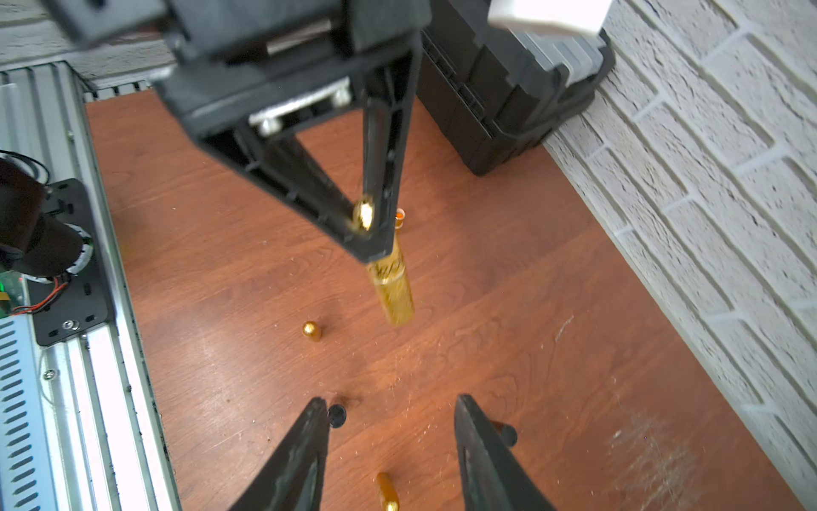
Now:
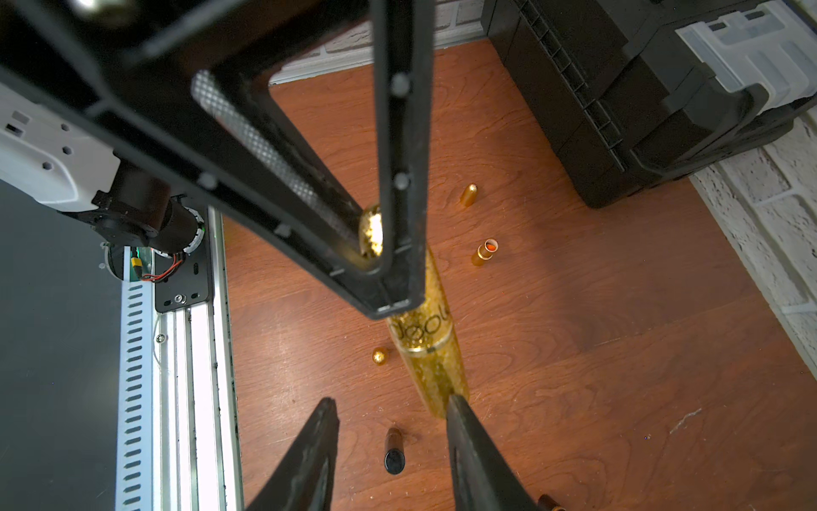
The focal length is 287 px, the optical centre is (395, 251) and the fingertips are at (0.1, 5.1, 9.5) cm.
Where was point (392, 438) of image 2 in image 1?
[337, 406]
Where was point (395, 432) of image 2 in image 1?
[338, 400]
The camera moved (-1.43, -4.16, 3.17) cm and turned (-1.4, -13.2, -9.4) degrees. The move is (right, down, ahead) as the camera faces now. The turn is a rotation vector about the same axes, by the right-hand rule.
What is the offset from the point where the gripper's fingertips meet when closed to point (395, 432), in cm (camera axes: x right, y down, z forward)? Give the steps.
In image 1: (338, 400)
Lens distortion: small
Corrected for the turn = (338, 400) rotated by (1.4, 13.2, 9.4) degrees = (383, 382)
Disparity in y = 382 - 432 = -50 px
Pixels from centre = 382 - 251 = 131 px
Depth = (focal length · move down - pixels from centre · move ahead) / disparity = (287 · (-4.16) - 131 · 3.17) / (-50) = (-1193.92 - 415.27) / (-50) = -1609.19 / (-50) = 32.2 cm
Right of the camera ≈ 0.0 cm
Down from the camera ≈ 18.9 cm
Offset = (right, down, depth) - fingertips = (0.0, 18.9, 32.2) - (0.1, 5.1, 9.5) = (-0.1, 13.8, 22.7) cm
Would the fingertips close on that exact spot? no
